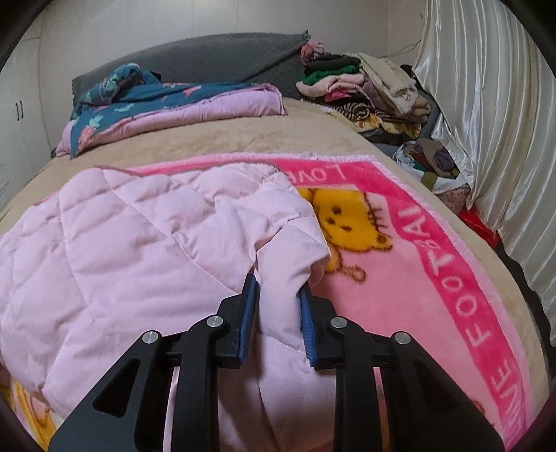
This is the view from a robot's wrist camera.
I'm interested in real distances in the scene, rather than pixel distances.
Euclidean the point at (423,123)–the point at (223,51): 162.2 centimeters
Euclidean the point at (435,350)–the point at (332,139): 62.3 centimeters
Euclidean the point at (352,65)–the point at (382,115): 42.5 centimeters
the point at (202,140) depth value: 62.7 centimeters
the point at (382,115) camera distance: 115.7 centimeters
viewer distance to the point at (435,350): 14.3 centimeters
